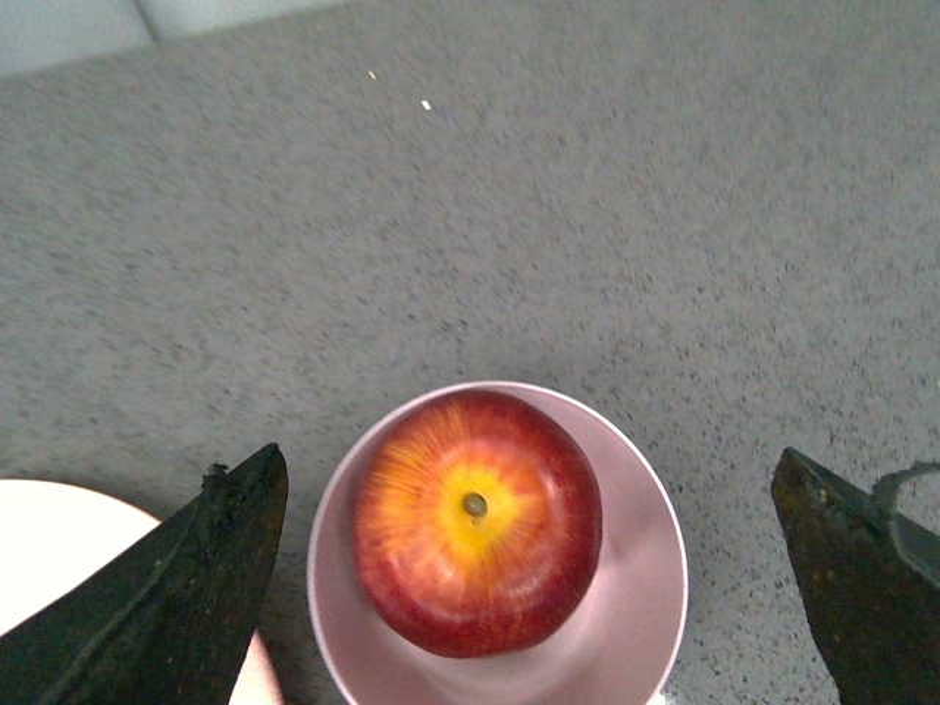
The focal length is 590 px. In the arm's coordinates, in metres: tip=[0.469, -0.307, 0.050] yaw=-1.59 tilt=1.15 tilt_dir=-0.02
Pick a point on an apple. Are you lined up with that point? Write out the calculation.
Apple: at (479, 520)
Where the gripper would land if it went straight down: (504, 576)
Error right in the image ≈ -0.007 m
Error up in the image ≈ 0.014 m
Image right, in the arm's axes = (cos(yaw), sin(yaw)) = (cos(-1.59), sin(-1.59)) = (-0.019, -1.000)
Image up, in the arm's axes = (-sin(yaw), cos(yaw)) = (1.000, -0.019)
Move = error right × image right + error up × image up = -0.007 × (-0.019, -1.000) + 0.014 × (1.000, -0.019) = (0.014, 0.007) m
Goal = tip + move = (0.469, -0.307) + (0.014, 0.007) = (0.483, -0.300) m
Length of the move = √(0.014² + 0.007²) = 0.016 m
Lined up (within 0.02 m)? 0.016 < 0.02, so yes
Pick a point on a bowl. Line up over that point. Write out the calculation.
Bowl: at (646, 582)
Where the gripper would land if it went straight down: (504, 576)
Error right in the image ≈ 0.050 m
Error up in the image ≈ 0.010 m
Image right, in the arm's axes = (cos(yaw), sin(yaw)) = (cos(-1.59), sin(-1.59)) = (-0.019, -1.000)
Image up, in the arm's axes = (-sin(yaw), cos(yaw)) = (1.000, -0.019)
Move = error right × image right + error up × image up = 0.050 × (-0.019, -1.000) + 0.010 × (1.000, -0.019) = (0.009, -0.050) m
Goal = tip + move = (0.469, -0.307) + (0.009, -0.050) = (0.478, -0.357) m
Length of the move = √(0.009² + (-0.050)²) = 0.051 m
Lined up to begin with (within 0.02 m)? 0.051 ≥ 0.02, so no
